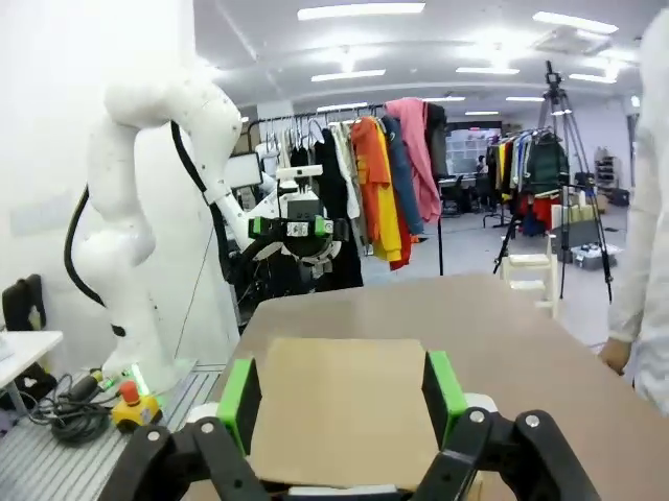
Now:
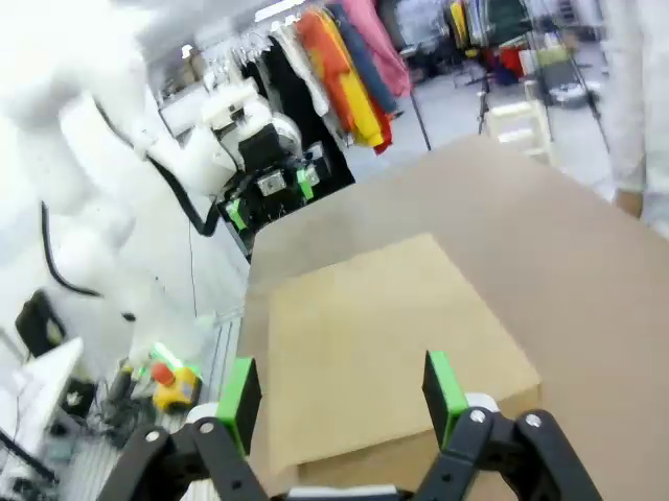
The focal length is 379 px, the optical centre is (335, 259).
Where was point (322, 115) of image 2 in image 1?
[352, 218]
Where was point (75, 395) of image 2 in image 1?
[34, 381]
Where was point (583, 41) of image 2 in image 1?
[615, 204]
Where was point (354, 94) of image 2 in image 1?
[387, 207]
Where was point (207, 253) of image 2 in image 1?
[204, 309]
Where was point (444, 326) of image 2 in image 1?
[409, 410]
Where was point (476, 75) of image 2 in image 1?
[505, 219]
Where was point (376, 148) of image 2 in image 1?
[392, 264]
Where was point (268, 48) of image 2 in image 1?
[322, 140]
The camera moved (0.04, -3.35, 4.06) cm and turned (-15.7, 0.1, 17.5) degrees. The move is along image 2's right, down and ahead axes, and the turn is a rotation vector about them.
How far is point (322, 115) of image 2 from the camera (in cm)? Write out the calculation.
Match in image 1: (352, 218)
Lens distortion: too large to triangulate
Depth by eye ≈ 171.2 cm
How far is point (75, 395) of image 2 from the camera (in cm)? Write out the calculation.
Match in image 1: (34, 381)
Lens distortion: too large to triangulate
Depth by eye ≈ 116.1 cm
